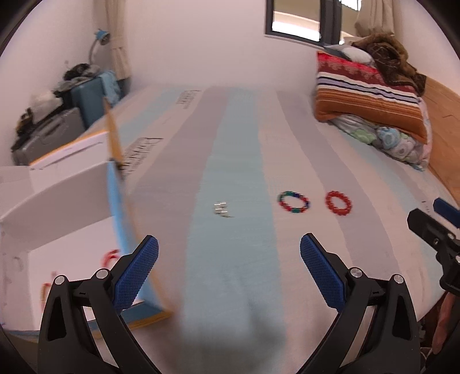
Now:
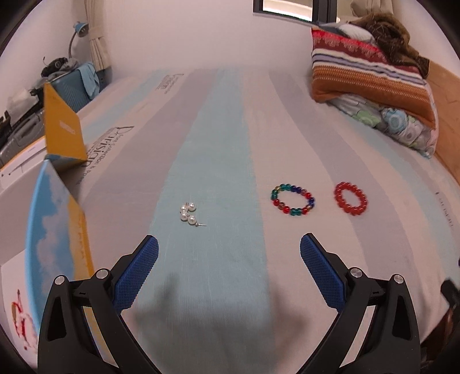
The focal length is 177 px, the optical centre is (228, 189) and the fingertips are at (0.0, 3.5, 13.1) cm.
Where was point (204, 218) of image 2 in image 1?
[232, 213]
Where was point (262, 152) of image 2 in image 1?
[271, 166]
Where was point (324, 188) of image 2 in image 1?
[317, 194]
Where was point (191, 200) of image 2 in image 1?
[222, 200]
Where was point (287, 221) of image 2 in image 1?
[289, 217]
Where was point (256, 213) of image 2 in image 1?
[267, 212]
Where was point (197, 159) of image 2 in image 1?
[222, 170]
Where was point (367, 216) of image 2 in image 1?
[351, 217]
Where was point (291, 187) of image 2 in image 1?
[293, 193]
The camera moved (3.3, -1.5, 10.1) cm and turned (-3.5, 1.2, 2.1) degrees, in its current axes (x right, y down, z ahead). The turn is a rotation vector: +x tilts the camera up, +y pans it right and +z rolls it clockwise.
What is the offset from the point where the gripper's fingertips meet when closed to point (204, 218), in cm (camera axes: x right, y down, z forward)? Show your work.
Same point in image 1: (232, 213)
Lens distortion: small
Without the rotation = (232, 213) rotated by (3.5, -1.2, -2.1) degrees = (229, 202)
Disparity in x = 229 - 204 = 25 px
Pixels from centre = 229 - 228 = 1 px
Depth = (focal length * move right - pixels from centre * move ahead) / disparity = (177 * 3.3 - 1 * 10.1) / 25 = (584.1 - 10.1) / 25 = 574 / 25 = 23.0 cm
Right of the camera ~ -3.2 cm
Down from the camera ~ 3.9 cm
Offset = (right, down, depth) - fingertips = (-3.2, 3.9, 23.0) - (0.0, 3.5, 13.1) = (-3.2, 0.4, 9.9) cm
Is that point where the fingertips would close? no
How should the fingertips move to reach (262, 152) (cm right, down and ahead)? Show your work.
Same point in image 1: (271, 166)
Lens distortion: small
Without the rotation = (271, 166) rotated by (3.5, -1.2, -2.1) degrees = (266, 154)
Disparity in x = 266 - 262 = 4 px, too small to triangulate
Depth ~ 34.8 cm
Right of the camera ~ 6.8 cm
Down from the camera ~ -7.5 cm
Offset = (right, down, depth) - fingertips = (6.8, -7.5, 34.8) - (0.0, 3.5, 13.1) = (6.8, -11.0, 21.7) cm
Is that point where the fingertips would close? no
